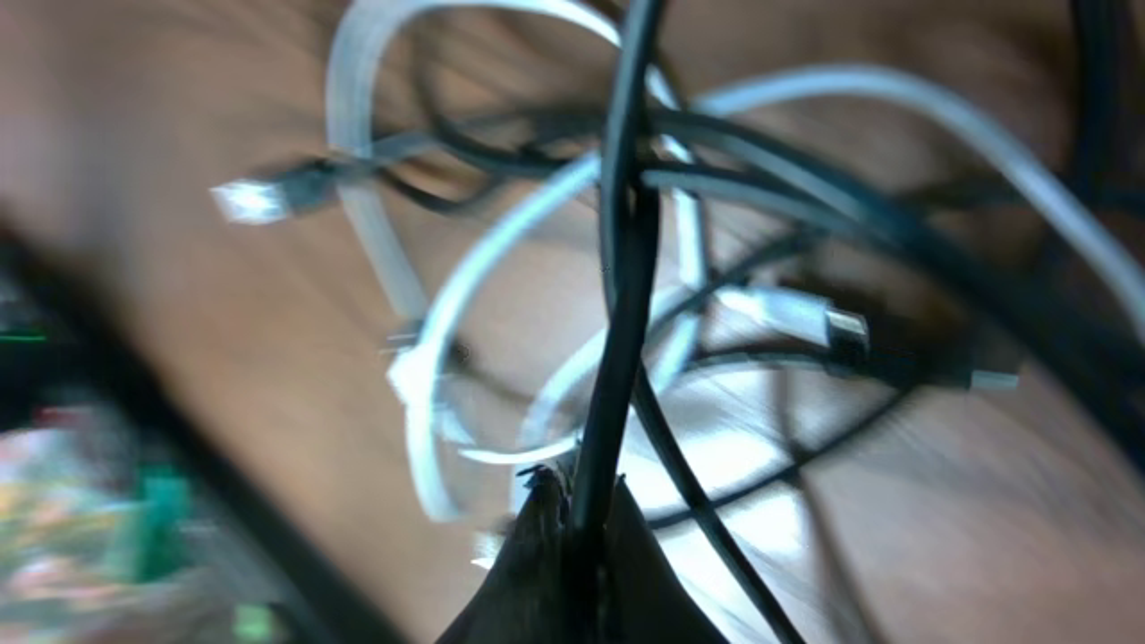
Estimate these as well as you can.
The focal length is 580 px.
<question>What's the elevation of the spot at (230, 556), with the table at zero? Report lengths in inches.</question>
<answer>0.7 inches</answer>
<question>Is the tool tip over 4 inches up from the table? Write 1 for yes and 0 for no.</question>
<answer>0</answer>
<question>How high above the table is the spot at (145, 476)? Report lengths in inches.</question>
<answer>0.9 inches</answer>
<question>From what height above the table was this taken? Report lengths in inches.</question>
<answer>5.0 inches</answer>
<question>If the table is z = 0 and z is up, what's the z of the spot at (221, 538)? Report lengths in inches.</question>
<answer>0.7 inches</answer>
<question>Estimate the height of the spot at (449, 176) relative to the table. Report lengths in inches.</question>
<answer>0.0 inches</answer>
